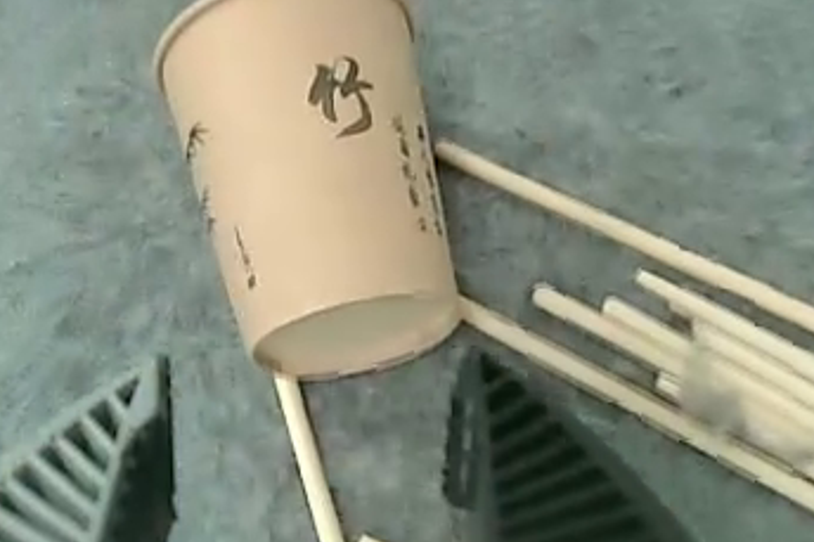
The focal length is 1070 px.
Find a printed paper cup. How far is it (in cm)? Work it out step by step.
Position in the image: (311, 173)
Edge pixels: (198, 190), (434, 151)
Size in the image = √((434 − 198)² + (190 − 151)²) = 239 px
True size ≈ 5.9 cm
Distance from the camera = focal length × true size ÷ size in the image = 1070 × 5.9 ÷ 239 = 26.4 cm
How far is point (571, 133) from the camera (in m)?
0.32
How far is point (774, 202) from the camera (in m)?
0.30
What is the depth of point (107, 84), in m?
0.35
